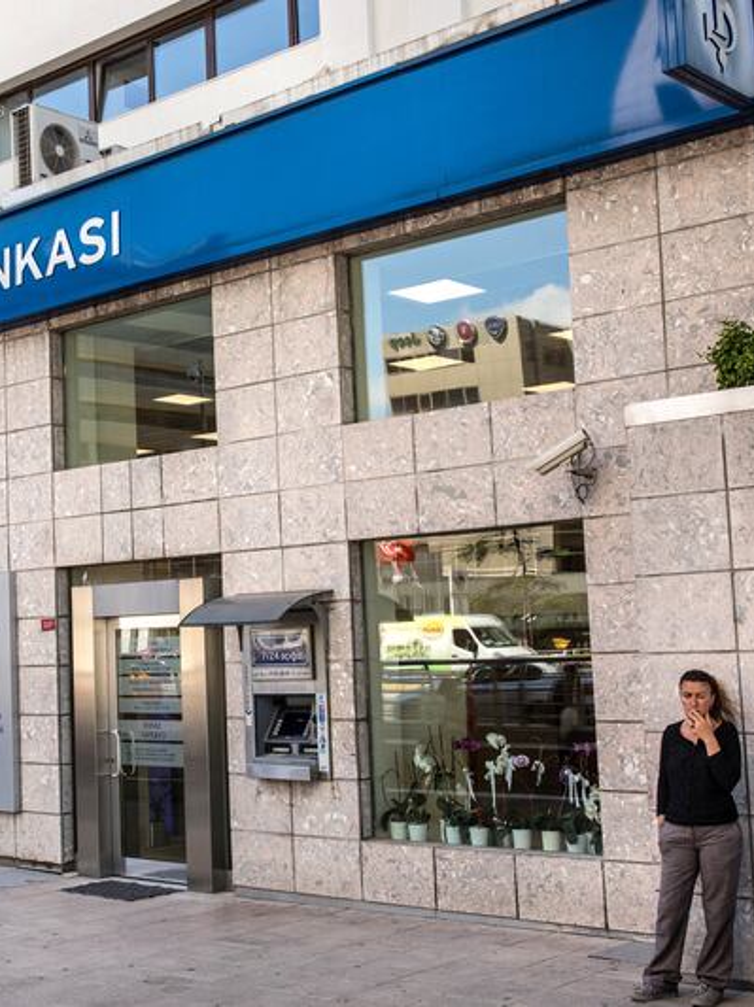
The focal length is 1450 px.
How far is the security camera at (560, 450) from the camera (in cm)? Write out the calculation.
Opposite edges: (535, 473), (591, 435)
True size ≈ 39.6 cm
Apparent size = √((591 - 535)² + (473 - 435)²) = 68 px
Distance = focal length × true size / apparent size = 1450 × 39.6 / 68 = 844.4 cm
